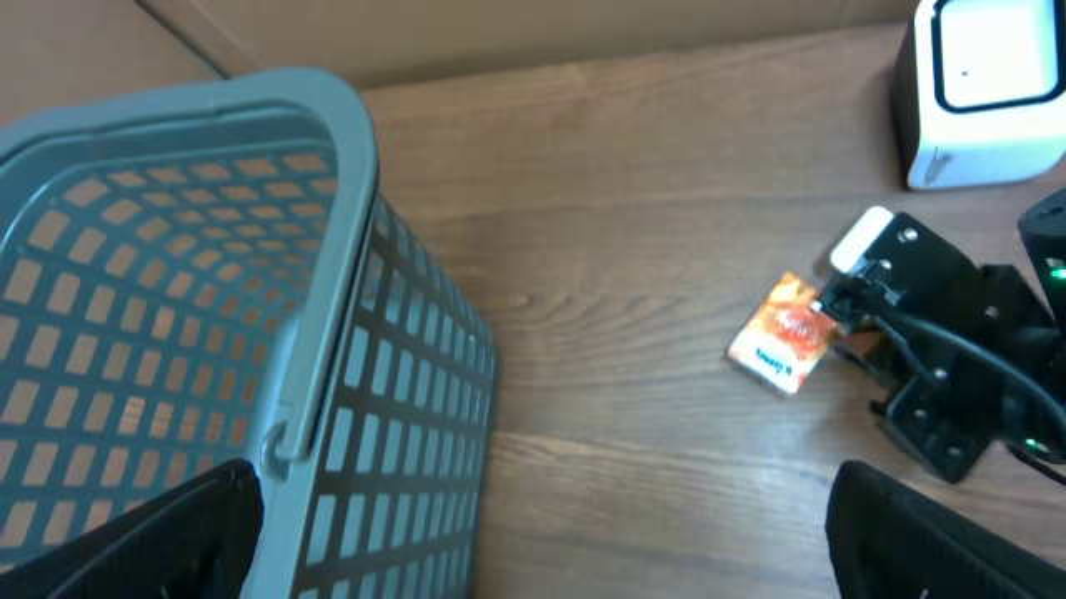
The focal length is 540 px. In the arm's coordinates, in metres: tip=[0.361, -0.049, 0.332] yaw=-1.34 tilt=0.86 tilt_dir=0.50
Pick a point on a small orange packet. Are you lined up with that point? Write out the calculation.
Small orange packet: at (778, 346)
Where the gripper would land if it went straight down: (661, 504)
Error right in the image ~ 0.091 m
Error up in the image ~ 0.107 m
Image right, in the arm's axes = (cos(yaw), sin(yaw)) = (cos(-1.34), sin(-1.34)) = (0.229, -0.973)
Image up, in the arm's axes = (-sin(yaw), cos(yaw)) = (0.973, 0.229)
Move = error right * image right + error up * image up = 0.091 * (0.229, -0.973) + 0.107 * (0.973, 0.229) = (0.125, -0.064) m
New position = tip + move = (0.361, -0.049) + (0.125, -0.064) = (0.486, -0.113) m
Length of the move = sqrt(0.125**2 + (-0.064)**2) = 0.140 m
Lined up (within 0.02 m)? 0.140 >= 0.02, so no
